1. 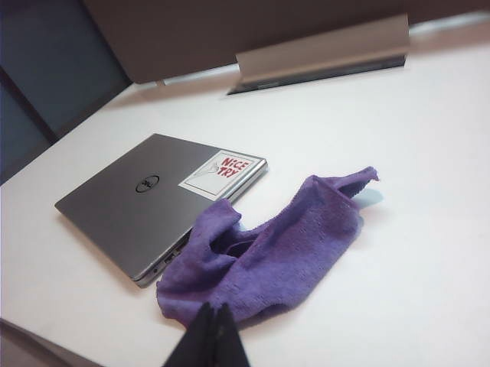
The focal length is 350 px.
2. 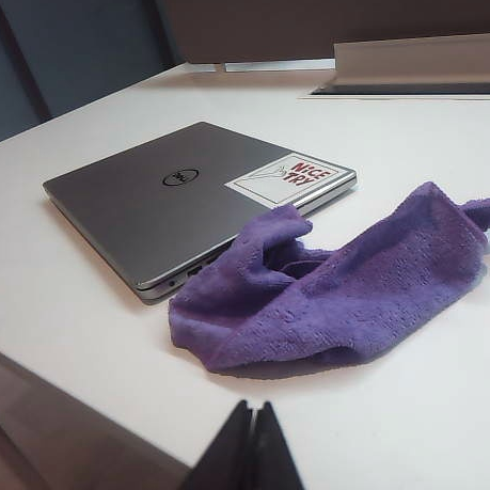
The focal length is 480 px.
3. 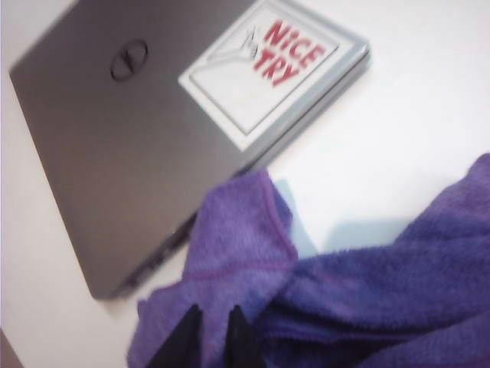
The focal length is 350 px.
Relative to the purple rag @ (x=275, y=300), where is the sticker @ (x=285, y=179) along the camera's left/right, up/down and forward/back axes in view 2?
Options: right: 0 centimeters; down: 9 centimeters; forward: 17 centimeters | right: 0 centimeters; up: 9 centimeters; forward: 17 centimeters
right: 0 centimeters; up: 9 centimeters; forward: 17 centimeters
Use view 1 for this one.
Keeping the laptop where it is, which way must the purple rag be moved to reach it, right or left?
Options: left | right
left
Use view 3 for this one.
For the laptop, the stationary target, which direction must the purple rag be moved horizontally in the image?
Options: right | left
left
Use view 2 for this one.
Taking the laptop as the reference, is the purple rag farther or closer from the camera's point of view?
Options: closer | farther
closer
